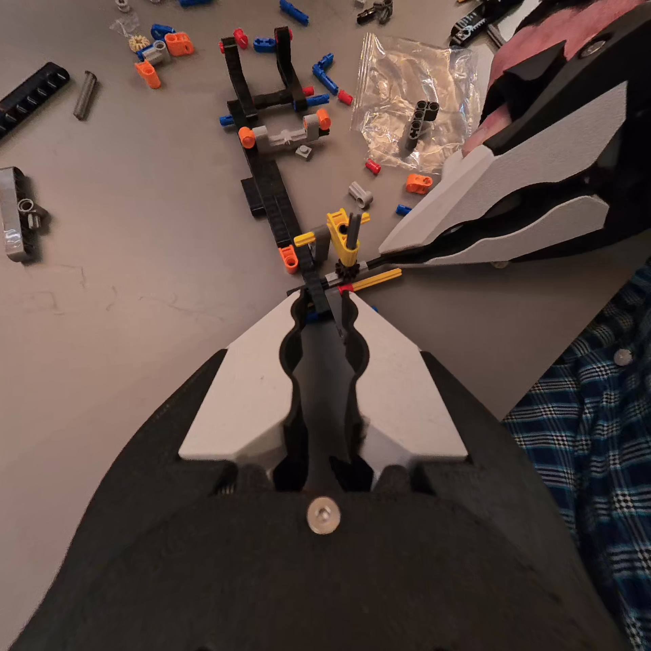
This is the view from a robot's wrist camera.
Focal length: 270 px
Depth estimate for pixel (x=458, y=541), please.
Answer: Approximately 2 in
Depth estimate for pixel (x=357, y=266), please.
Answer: Approximately 6 in
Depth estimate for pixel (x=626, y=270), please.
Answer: Approximately 7 in
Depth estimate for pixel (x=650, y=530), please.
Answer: Approximately 4 in
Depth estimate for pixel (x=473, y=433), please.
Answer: Approximately 3 in
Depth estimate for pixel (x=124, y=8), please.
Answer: Approximately 7 in
